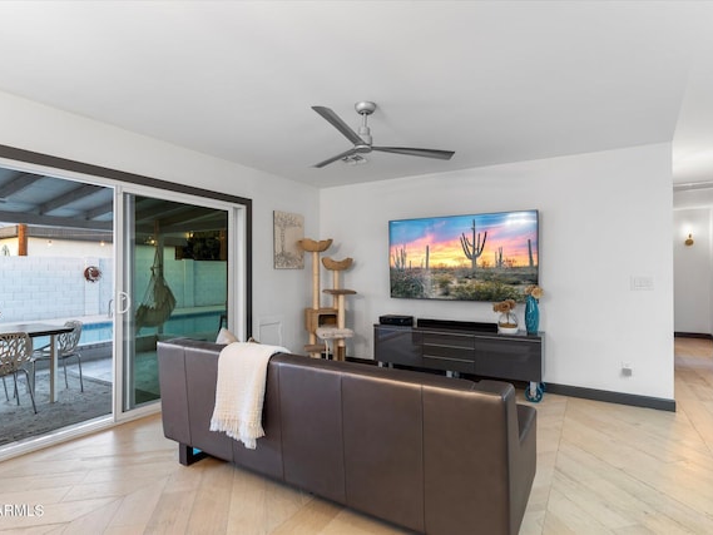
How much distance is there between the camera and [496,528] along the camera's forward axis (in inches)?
57.0

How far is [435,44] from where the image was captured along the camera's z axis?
1988 mm

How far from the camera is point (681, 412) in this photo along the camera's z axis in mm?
3368

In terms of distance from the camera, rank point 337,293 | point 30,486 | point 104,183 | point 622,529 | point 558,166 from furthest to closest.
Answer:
1. point 337,293
2. point 558,166
3. point 104,183
4. point 30,486
5. point 622,529

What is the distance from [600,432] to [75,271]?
692cm

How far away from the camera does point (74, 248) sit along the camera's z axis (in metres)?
6.03

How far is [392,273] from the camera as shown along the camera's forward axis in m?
4.67

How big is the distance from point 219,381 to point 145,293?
1791 millimetres

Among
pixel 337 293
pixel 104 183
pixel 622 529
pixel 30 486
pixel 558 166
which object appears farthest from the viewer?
pixel 337 293

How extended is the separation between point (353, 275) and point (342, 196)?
3.50ft

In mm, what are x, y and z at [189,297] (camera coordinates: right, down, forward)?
(-1622, 293, 3773)

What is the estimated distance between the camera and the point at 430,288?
4.43 metres

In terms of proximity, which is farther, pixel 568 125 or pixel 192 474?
pixel 568 125

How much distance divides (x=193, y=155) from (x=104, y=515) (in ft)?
9.62

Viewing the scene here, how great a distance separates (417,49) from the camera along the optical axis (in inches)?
80.0

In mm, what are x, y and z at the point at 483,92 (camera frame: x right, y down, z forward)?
(819, -1136, 2524)

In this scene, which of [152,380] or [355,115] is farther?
[152,380]

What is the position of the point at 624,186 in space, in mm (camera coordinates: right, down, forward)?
(2483, -754, 3617)

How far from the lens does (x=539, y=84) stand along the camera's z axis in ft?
7.91

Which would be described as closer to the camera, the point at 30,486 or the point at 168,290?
the point at 30,486

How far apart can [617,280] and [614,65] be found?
218 cm

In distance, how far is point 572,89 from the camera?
8.12ft

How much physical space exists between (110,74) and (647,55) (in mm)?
2996
